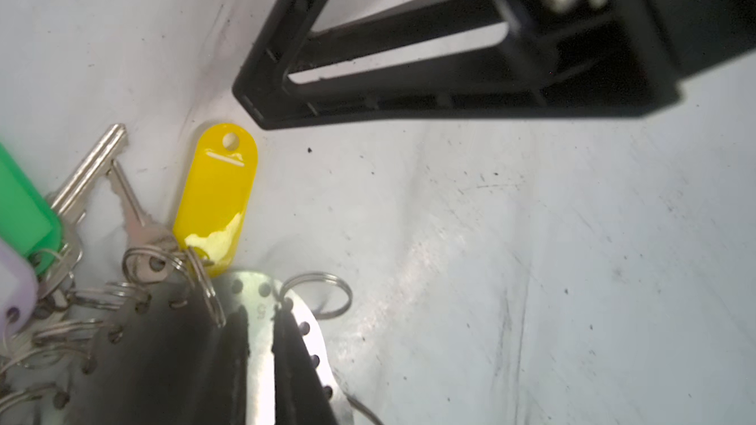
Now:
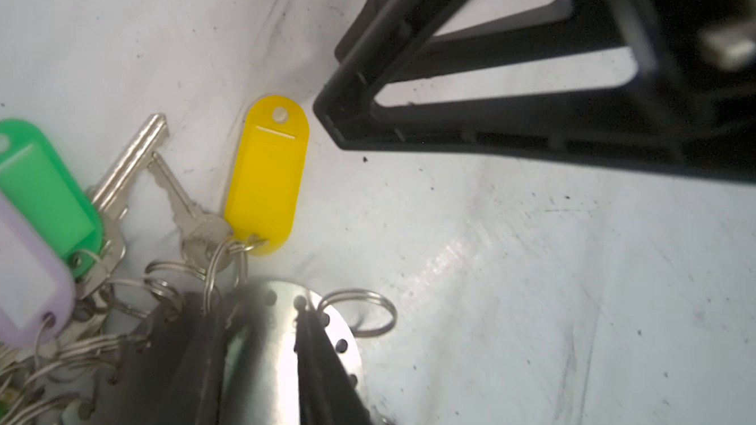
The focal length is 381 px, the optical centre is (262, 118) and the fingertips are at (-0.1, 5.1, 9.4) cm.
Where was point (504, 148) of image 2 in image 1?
[402, 112]
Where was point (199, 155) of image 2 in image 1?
[153, 154]
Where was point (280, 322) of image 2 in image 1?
[247, 309]
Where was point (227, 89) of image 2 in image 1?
[177, 92]
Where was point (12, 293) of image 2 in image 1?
out of view
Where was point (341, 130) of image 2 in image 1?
[260, 109]
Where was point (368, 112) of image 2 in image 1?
[281, 88]
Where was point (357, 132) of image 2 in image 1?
[274, 110]
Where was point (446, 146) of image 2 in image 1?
[354, 115]
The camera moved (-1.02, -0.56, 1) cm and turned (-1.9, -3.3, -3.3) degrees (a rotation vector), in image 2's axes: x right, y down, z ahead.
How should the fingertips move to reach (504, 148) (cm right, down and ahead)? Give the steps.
In image 1: (402, 112)
Lens distortion: small
Corrected for the turn = (402, 112) rotated by (1.9, 3.3, 3.3) degrees = (428, 108)
Parallax in x = 428 - 504 = -76 px
Pixels from centre = 428 - 262 = 166 px
Depth = (focal length × move right - pixels from centre × move ahead) / parallax = (381 × (-1.02) - 166 × 1) / (-76) = (-388.62 - 166) / (-76) = -554.62 / (-76) = 7.3 cm
Right of the camera = (x - centre x) × depth / focal length = (504 - 262) × 7.3 / 381 = 4.6 cm
Down from the camera = (y - centre y) × depth / focal length = (148 - 118) × 7.3 / 381 = 0.6 cm
Offset = (right, down, depth) - fingertips = (4.6, 0.6, 7.3) - (-0.1, 5.1, 9.4) = (4.7, -4.5, -2.1) cm
Between the fingers? no
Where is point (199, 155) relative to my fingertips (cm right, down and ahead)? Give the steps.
In image 1: (153, 154)
Lens distortion: small
Corrected for the turn = (153, 154) rotated by (1.9, 3.3, 3.3) degrees = (175, 135)
Parallax in x = 175 - 199 = -24 px
Pixels from centre = 175 - 262 = -87 px
Depth = (focal length × move right - pixels from centre × move ahead) / parallax = (381 × (-1.02) - (-87) × 1) / (-24) = (-388.62 - (-87)) / (-24) = -301.62 / (-24) = 12.6 cm
Right of the camera = (x - centre x) × depth / focal length = (199 - 262) × 12.6 / 381 = -2.1 cm
Down from the camera = (y - centre y) × depth / focal length = (155 - 118) × 12.6 / 381 = 1.2 cm
Offset = (right, down, depth) - fingertips = (-2.1, 1.2, 12.6) - (-0.1, 5.1, 9.4) = (-2.0, -3.9, 3.2) cm
Between the fingers? no
